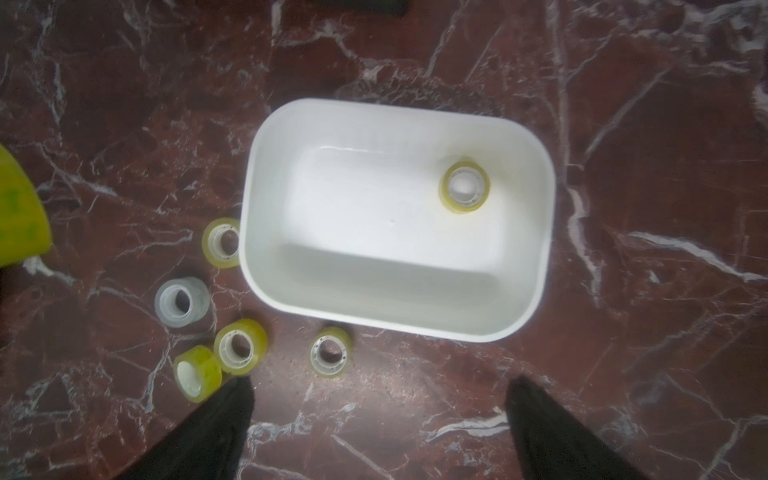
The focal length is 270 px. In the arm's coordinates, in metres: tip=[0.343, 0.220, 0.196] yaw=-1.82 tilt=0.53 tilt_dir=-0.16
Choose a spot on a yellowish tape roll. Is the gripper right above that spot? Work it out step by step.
Yellowish tape roll: pixel (236, 362)
Where the gripper would land: (387, 313)
Gap right in the picture ≈ -0.154 m
Gap up in the picture ≈ -0.058 m
Picture right, in the arm's axes = (cos(yaw), sin(yaw)) = (cos(-1.82), sin(-1.82)) = (-0.247, -0.969)
Picture up, in the arm's axes = (-sin(yaw), cos(yaw)) = (0.969, -0.247)
Move = gap right * picture right + gap up * picture up = -0.154 * (-0.247, -0.969) + (-0.058) * (0.969, -0.247) = (-0.018, 0.164) m
Goal = tip + move = (0.343, 0.220) + (-0.018, 0.164) = (0.325, 0.384) m
Distance to move = sqrt((-0.018)^2 + 0.164^2) = 0.165 m
Lined up (within 0.02 m)? 0.165 >= 0.02, so no
